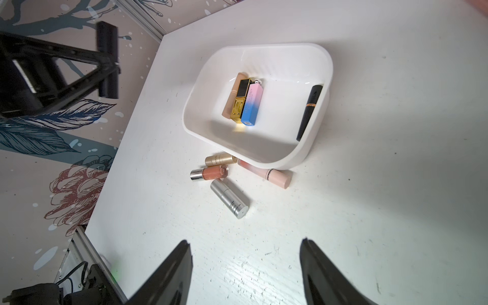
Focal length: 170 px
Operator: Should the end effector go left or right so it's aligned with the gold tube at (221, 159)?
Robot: left
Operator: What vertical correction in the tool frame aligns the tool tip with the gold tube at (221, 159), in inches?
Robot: down by 2.4
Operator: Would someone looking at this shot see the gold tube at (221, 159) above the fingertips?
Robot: yes
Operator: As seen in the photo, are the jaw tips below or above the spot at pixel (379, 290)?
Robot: above
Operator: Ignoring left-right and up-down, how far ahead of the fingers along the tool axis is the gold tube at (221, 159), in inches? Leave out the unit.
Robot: 8.1
